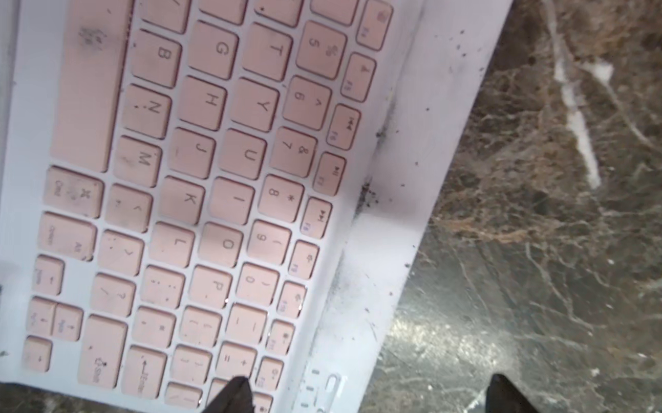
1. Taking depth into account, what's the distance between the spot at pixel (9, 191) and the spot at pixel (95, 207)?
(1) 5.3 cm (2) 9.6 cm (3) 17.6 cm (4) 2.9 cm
4
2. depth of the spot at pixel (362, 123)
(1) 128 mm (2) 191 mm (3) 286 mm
1
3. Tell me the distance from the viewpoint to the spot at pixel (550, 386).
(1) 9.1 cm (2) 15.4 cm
2
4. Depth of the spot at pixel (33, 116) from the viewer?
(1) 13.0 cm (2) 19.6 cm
1
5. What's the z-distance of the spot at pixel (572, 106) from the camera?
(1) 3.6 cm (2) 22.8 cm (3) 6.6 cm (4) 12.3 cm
4
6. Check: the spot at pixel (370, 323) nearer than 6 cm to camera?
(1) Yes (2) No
2
